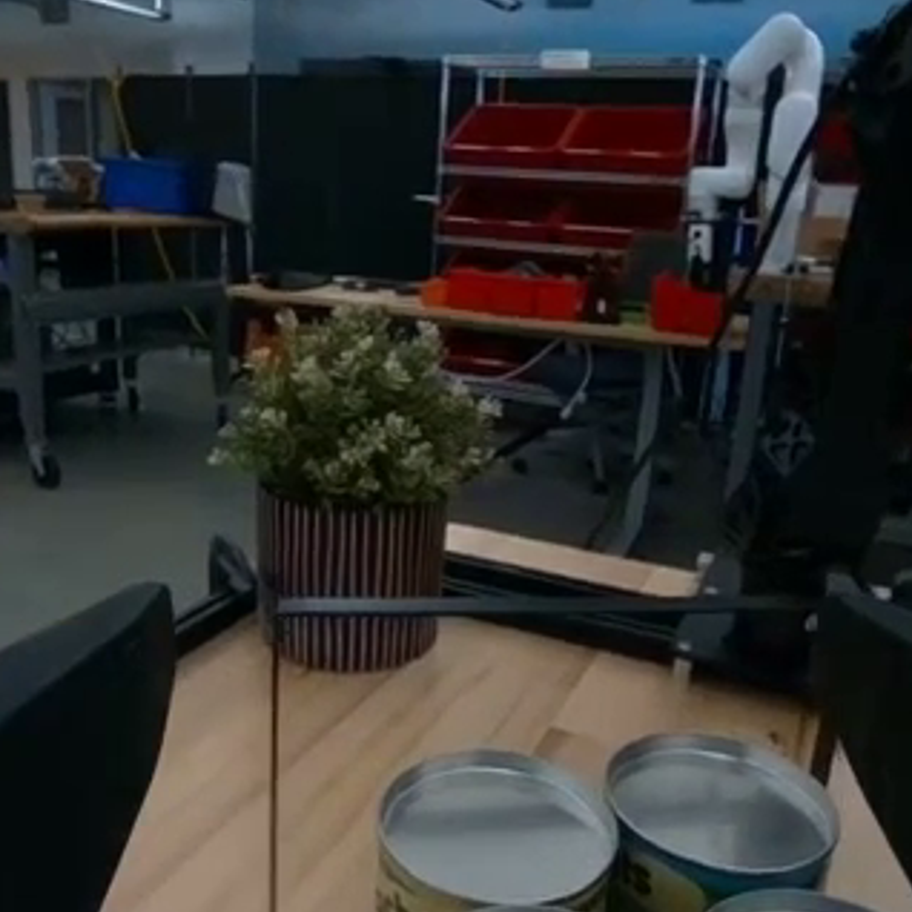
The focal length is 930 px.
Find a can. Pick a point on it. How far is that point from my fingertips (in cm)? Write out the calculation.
Where the fingertips would meet: at (519, 640), depth ≈ 11.0 cm
Can: at (494, 827), depth ≈ 26.4 cm
Forward = object depth - fingertip depth = 26.4 - 11.0 = 15.4 cm
Right of the fingertips ≈ 0.7 cm
Down from the fingertips ≈ 8.0 cm
Distance = sqrt(forward^2 + right^2 + down^2) = sqrt(15.4^2 + 0.7^2 + 8.0^2) = 17.4 cm
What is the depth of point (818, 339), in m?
0.544
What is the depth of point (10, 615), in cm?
257.1
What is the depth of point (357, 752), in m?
0.540
